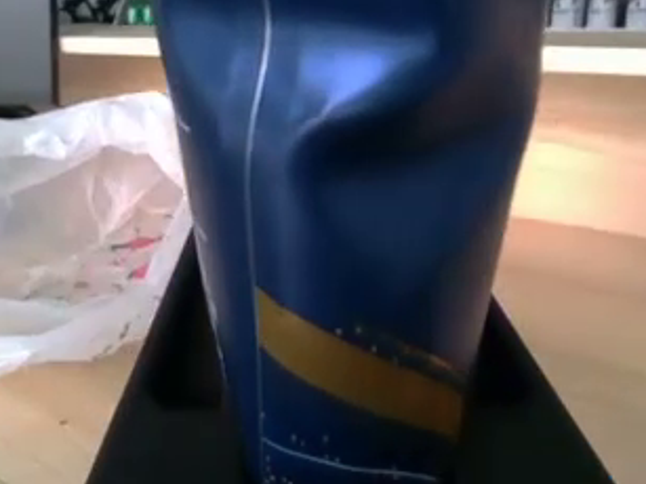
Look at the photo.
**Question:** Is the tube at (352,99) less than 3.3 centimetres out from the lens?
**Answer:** Nope

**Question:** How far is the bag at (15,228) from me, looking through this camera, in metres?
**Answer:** 0.595 metres

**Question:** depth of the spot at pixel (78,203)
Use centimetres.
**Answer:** 66.5 centimetres

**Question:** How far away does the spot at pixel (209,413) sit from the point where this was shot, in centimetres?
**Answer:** 7.8 centimetres

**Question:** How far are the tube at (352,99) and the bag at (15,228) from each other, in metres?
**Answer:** 0.613 metres

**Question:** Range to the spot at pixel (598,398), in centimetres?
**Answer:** 41.6 centimetres

